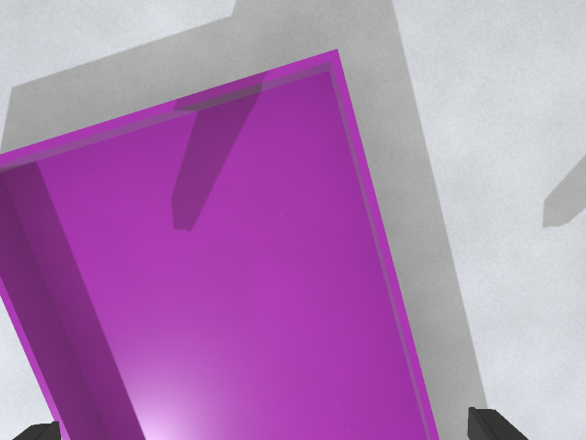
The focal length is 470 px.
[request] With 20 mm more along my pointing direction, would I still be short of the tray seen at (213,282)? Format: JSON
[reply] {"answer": true}
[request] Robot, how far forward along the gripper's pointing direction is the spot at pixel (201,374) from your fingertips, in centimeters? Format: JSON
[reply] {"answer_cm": 4.2}
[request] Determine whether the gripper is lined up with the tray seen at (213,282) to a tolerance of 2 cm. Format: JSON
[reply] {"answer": false}
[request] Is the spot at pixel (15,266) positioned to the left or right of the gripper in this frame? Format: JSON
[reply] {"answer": "left"}
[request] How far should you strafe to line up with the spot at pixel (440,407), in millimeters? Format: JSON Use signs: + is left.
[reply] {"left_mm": -57}
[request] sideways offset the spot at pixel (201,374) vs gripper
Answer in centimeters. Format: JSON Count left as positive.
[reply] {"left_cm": 2.4}
